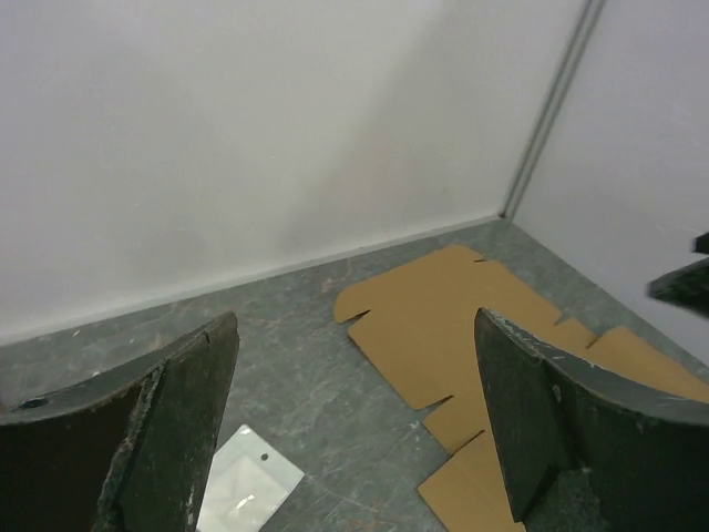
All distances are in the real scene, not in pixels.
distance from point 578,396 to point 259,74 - 570 mm
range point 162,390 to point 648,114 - 890 mm
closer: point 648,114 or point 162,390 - Point 162,390
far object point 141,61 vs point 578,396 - Point 141,61
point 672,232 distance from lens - 748 mm
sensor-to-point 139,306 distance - 628 mm
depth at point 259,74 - 552 mm
